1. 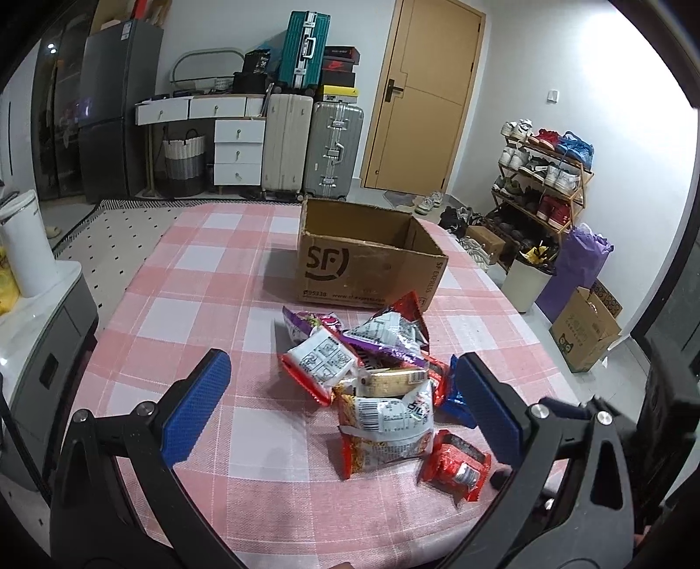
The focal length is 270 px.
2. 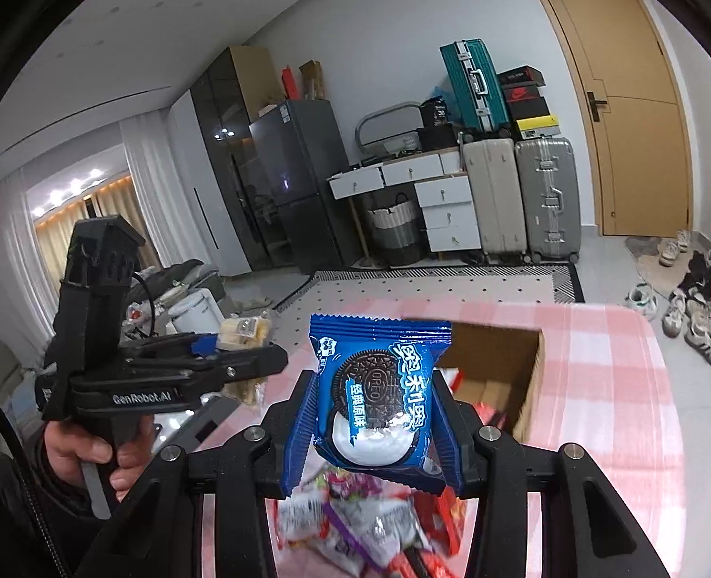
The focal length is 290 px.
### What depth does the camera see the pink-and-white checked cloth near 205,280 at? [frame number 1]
1.6 ft or so.

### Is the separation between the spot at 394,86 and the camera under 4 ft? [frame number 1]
No.

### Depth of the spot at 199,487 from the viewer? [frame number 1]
Roughly 0.6 ft from the viewpoint.

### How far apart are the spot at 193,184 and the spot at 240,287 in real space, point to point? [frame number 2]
Roughly 5.3 ft.

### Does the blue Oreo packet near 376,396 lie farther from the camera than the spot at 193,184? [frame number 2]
No.

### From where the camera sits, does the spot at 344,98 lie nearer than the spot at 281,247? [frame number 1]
No.

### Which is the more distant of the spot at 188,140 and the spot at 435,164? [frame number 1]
I'd go with the spot at 435,164.

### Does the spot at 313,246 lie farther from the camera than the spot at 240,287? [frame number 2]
No.

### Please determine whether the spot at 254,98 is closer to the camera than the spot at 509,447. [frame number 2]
No.

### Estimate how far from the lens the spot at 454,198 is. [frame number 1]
11.0 ft.

